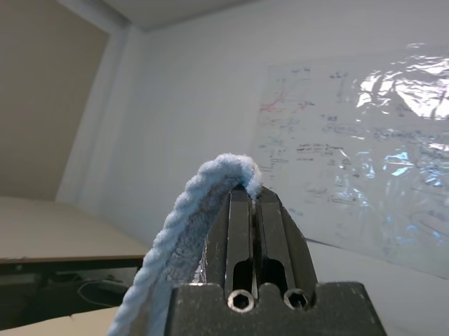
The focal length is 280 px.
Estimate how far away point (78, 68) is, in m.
2.296
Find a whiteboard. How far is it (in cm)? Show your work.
Position in the image: (351, 143)
Edge pixels: (350, 57), (350, 249)
Size in pixels = 249 - 57 = 192 px
Real size ~ 94.4 cm
Depth = focal length * real size / size in pixels = 280 * 94.4 / 192 = 137.7 cm
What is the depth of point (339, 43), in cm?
143.1
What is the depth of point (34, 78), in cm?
207.8
